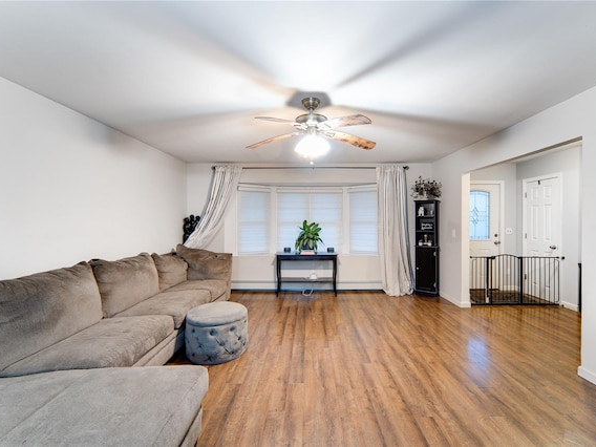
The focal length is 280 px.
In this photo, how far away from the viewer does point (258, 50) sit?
183 centimetres

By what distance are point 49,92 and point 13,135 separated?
0.49 metres

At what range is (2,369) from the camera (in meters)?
1.78

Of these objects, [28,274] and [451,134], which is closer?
[28,274]

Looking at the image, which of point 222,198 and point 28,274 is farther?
point 222,198

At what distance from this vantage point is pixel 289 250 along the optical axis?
18.2 ft

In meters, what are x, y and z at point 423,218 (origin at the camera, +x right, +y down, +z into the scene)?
(2.34, -0.09, 5.16)

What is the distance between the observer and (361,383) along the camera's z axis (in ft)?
7.75

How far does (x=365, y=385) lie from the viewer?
233cm

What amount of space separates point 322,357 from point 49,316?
7.45 feet

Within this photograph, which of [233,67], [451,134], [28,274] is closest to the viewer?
[233,67]

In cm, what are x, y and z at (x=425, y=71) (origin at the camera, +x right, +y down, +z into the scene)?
(94, -111, 204)

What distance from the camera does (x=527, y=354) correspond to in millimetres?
2799

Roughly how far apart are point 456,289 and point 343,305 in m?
1.86

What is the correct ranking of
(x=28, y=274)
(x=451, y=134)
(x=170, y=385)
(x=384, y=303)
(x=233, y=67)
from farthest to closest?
1. (x=384, y=303)
2. (x=451, y=134)
3. (x=28, y=274)
4. (x=233, y=67)
5. (x=170, y=385)

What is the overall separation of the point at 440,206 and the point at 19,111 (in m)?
5.60

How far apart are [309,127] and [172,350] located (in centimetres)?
253

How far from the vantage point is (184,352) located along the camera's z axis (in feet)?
10.0

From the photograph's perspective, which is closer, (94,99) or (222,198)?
(94,99)

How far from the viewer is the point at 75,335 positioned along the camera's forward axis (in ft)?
7.35

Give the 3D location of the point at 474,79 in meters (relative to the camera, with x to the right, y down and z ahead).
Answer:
(1.37, -1.11, 2.13)

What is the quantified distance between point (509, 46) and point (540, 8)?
0.31 meters

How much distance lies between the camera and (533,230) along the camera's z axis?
4.99 m
